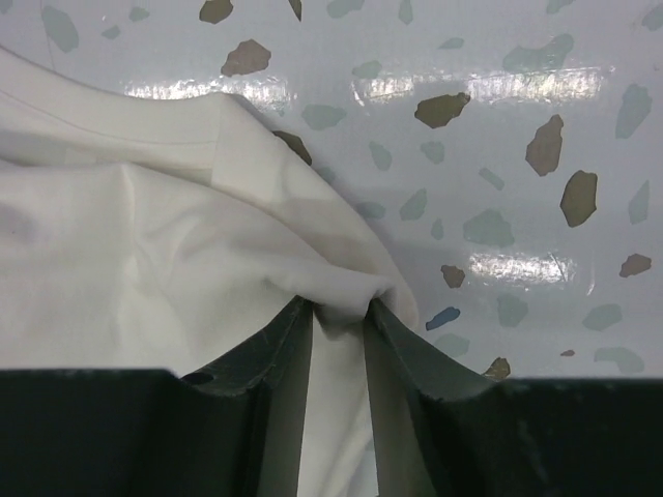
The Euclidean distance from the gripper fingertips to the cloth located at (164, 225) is 3.0 inches.
